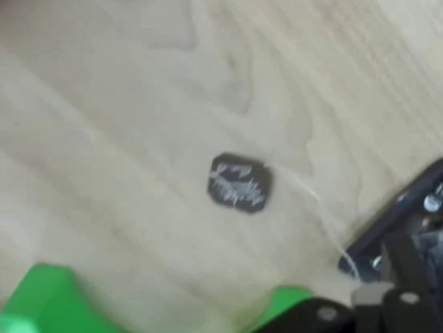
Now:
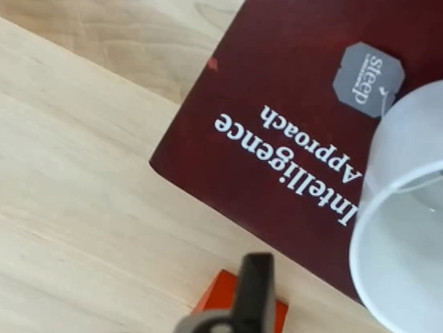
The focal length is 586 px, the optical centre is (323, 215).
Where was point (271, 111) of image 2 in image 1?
out of view
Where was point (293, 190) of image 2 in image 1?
out of view
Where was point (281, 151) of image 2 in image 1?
out of view
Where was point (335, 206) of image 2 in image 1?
out of view
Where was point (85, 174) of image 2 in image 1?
out of view
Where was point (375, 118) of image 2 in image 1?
out of view
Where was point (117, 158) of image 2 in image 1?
out of view
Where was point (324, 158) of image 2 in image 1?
out of view
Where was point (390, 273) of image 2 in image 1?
out of view
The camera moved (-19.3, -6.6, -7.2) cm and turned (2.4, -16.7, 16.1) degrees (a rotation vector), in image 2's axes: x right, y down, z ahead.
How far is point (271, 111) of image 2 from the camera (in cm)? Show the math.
Match in image 1: out of view, so can't triangulate
Depth by eye ~ 26.9 cm
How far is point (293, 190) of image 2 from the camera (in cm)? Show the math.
Match in image 1: out of view, so can't triangulate
Depth by eye ~ 28.8 cm
